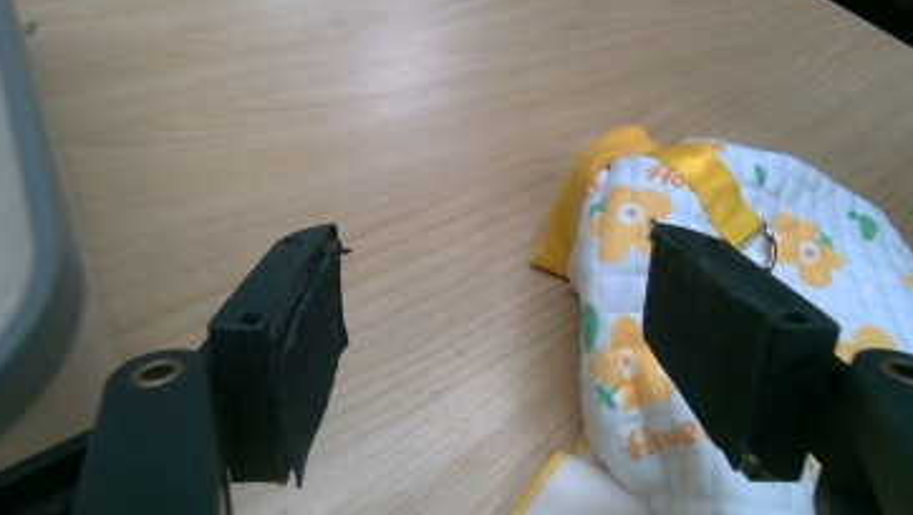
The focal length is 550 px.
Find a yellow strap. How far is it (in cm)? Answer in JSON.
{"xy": [692, 160], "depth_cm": 19.9}
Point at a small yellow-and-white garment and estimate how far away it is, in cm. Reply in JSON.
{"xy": [848, 263], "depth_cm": 20.4}
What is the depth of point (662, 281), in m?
0.097
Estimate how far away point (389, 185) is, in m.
0.256
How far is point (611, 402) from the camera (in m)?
0.169
